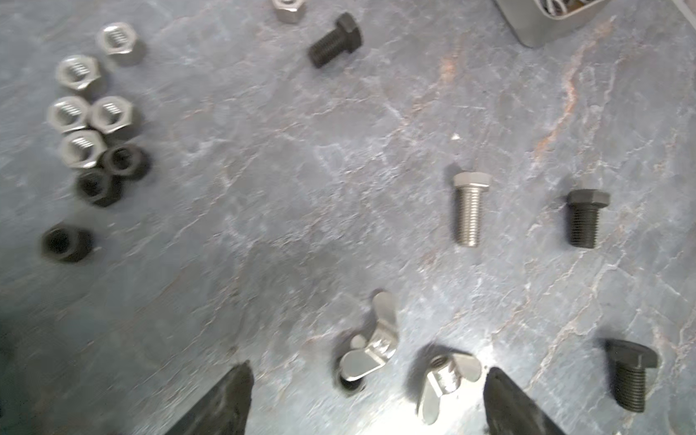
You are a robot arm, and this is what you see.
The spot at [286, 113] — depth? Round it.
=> About 0.22m.
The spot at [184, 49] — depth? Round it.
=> About 0.22m.
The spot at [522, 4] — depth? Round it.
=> About 0.22m.
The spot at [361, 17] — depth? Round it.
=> About 0.24m.
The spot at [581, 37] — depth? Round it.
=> About 0.24m.
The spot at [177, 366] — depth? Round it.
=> About 0.18m.
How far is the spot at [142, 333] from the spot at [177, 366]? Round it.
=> About 0.03m.
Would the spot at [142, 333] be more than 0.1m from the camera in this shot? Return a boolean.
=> True
